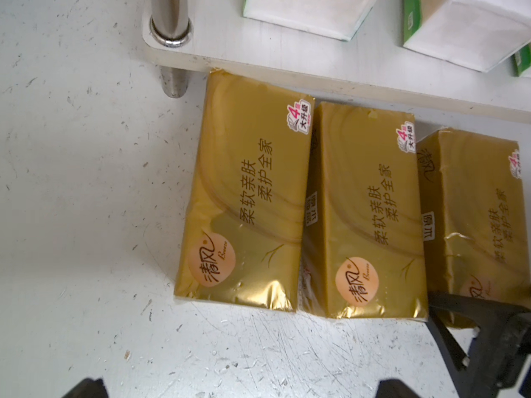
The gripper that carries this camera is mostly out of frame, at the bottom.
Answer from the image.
- L/R of the white tissue pack located at column 318, row 6 w.r.t. gripper: right
- the white tissue pack located at column 318, row 6 offset from the gripper tips along pointing direction: 8 inches
